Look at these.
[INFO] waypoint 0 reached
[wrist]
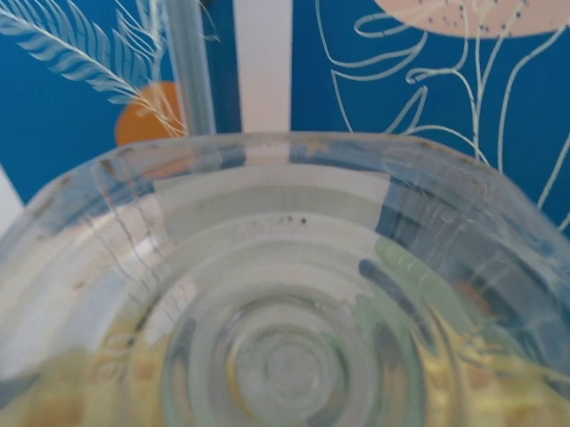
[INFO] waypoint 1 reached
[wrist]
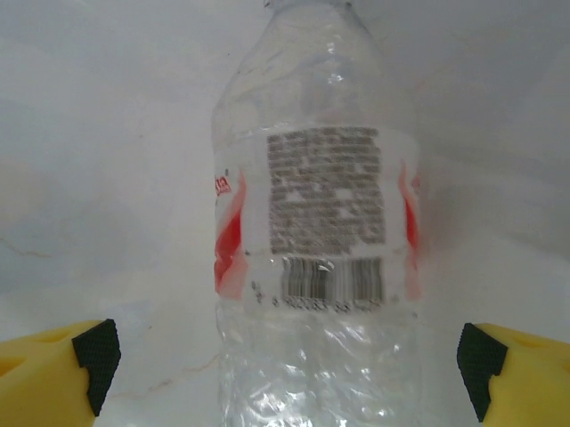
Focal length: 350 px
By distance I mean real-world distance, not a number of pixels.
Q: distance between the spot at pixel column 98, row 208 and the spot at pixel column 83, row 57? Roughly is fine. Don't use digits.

four inches

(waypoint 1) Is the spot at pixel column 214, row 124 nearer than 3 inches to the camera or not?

nope

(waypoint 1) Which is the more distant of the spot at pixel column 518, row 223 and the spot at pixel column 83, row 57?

the spot at pixel column 83, row 57

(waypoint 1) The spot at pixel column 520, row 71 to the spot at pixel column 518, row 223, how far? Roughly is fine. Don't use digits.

two inches

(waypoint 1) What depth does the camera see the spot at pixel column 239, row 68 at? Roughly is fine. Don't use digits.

seven inches

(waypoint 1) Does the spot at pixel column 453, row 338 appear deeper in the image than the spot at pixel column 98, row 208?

nope

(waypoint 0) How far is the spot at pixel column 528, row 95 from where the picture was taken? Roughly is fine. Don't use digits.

seven inches

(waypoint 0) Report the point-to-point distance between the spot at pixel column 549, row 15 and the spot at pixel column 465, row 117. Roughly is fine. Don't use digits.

two inches

